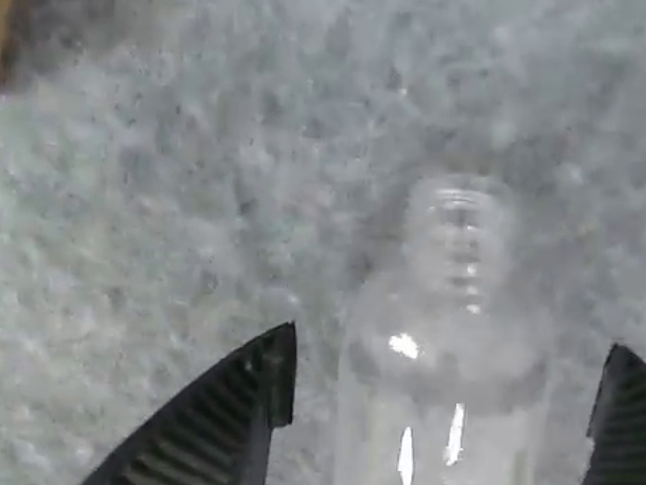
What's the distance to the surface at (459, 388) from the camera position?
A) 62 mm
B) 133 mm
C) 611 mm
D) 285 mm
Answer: B
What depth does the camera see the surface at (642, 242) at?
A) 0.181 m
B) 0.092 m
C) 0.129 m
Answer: C
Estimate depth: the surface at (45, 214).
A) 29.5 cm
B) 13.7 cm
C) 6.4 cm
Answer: B
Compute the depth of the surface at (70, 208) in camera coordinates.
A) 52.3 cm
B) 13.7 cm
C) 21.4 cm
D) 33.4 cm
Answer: B
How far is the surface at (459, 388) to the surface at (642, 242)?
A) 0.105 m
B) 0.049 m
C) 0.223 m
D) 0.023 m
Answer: B
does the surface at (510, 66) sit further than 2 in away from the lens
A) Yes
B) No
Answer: A
